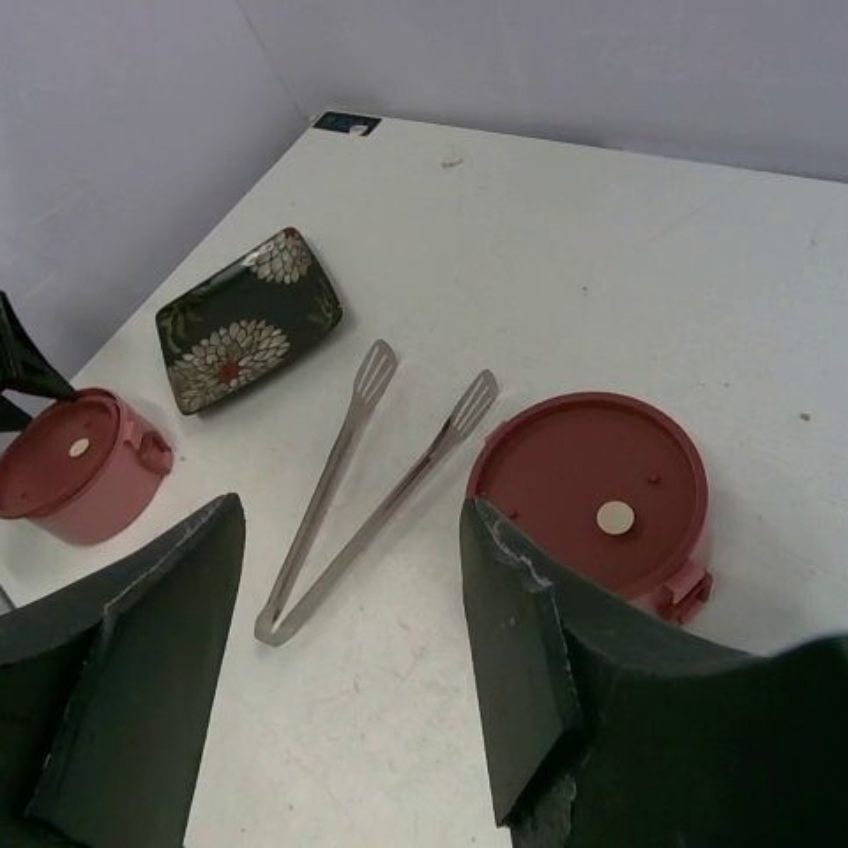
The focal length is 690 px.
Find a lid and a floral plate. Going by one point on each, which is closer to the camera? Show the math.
Lid: pixel (594, 472), depth ~ 43.4 cm
Floral plate: pixel (267, 308), depth ~ 74.5 cm
Comparison: 43.4 < 74.5
Closer: lid
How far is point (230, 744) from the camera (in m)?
0.501
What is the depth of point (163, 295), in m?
0.855
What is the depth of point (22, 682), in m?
0.056
